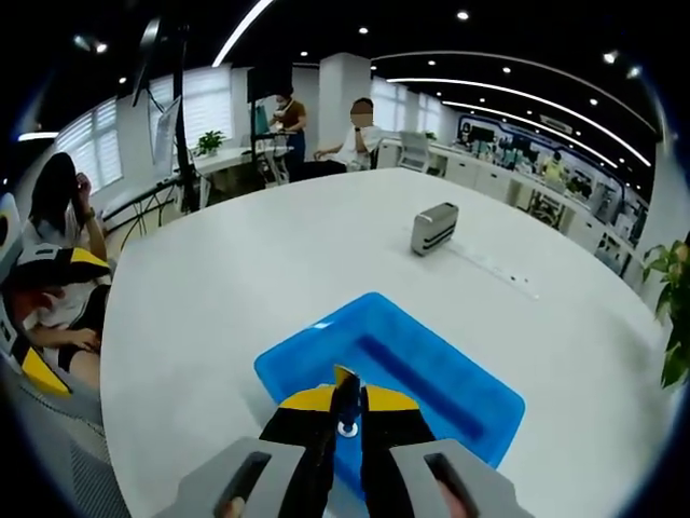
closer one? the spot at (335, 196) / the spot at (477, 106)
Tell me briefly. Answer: The spot at (335, 196) is closer.
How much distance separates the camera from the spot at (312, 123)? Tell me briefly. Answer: 365.7 cm or so.
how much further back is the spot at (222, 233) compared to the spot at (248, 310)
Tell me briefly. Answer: Depth difference is 15.5 cm.
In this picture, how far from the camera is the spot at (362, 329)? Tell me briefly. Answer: Maybe 21.2 cm.
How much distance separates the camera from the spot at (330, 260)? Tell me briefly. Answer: The spot at (330, 260) sits about 33.3 cm away.
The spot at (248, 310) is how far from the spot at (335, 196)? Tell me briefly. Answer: Looks like 41.2 cm.
